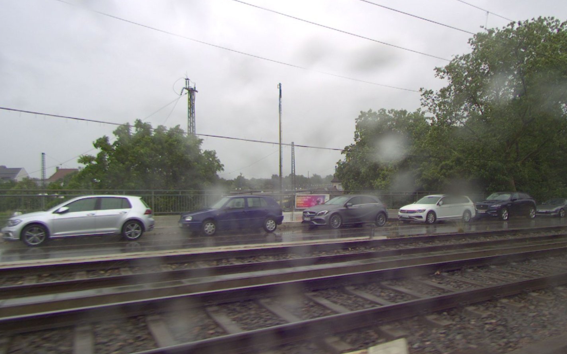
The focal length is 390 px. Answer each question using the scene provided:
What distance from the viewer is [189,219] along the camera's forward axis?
1400 centimetres

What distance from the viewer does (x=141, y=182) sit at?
2366cm

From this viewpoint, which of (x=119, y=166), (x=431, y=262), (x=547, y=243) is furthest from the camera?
(x=119, y=166)

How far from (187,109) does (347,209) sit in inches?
965

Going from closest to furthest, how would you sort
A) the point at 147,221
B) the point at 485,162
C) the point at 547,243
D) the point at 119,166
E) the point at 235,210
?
1. the point at 547,243
2. the point at 147,221
3. the point at 235,210
4. the point at 119,166
5. the point at 485,162

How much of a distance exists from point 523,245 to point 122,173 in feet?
68.2

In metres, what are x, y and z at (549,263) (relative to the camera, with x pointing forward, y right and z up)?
(7.03, 5.01, -1.57)

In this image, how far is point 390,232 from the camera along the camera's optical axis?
11.6 m

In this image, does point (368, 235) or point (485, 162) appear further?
point (485, 162)

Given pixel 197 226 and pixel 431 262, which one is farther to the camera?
pixel 197 226

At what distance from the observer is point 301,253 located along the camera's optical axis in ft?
27.2

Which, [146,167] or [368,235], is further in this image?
[146,167]

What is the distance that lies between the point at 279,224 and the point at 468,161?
2667 cm

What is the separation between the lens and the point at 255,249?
8.34 metres

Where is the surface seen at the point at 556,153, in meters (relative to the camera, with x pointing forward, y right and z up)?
(42.61, 30.94, 2.59)

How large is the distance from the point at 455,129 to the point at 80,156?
116ft

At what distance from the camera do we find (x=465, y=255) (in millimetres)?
7686

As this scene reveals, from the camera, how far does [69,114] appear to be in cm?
1799

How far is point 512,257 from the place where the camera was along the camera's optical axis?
7796mm

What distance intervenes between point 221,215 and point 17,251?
608 cm

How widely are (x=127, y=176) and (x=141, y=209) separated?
10408mm

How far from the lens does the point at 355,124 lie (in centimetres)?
6811

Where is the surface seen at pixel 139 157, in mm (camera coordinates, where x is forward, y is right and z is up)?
(22735, -8099, 1044)
